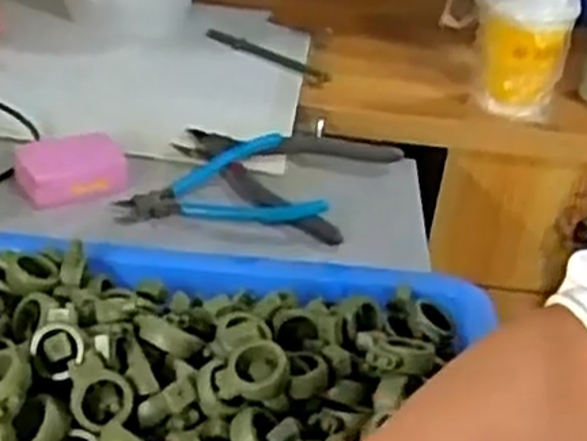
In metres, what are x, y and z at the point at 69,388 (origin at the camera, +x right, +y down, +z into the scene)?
(-0.100, 0.075, 0.425)

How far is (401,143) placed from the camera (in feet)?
2.848

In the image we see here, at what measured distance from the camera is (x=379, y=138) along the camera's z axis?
87.4cm

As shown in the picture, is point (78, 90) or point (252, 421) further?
point (78, 90)

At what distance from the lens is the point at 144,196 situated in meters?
0.690

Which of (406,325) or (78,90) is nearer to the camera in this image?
(406,325)

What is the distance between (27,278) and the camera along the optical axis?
1.569ft

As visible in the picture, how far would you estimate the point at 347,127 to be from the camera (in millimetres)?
863

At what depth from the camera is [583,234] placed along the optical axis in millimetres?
916

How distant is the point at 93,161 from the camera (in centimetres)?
72.4

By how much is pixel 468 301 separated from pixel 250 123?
41.9cm

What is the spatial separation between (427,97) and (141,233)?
34.4 cm

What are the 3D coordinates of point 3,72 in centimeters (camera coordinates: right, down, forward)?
(-27.0, -13.7, 87.6)

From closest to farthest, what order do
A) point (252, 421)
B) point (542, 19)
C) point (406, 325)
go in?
point (252, 421), point (406, 325), point (542, 19)

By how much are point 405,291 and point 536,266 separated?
1.578ft

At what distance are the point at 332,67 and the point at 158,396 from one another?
22.65 inches

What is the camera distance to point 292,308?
476 millimetres

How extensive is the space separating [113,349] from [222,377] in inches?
2.00

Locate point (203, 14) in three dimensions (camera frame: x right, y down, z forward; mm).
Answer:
(-96, -219, 1014)

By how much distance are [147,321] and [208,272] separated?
7.3cm

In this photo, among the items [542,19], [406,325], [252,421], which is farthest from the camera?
[542,19]

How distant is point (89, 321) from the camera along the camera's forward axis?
0.446m
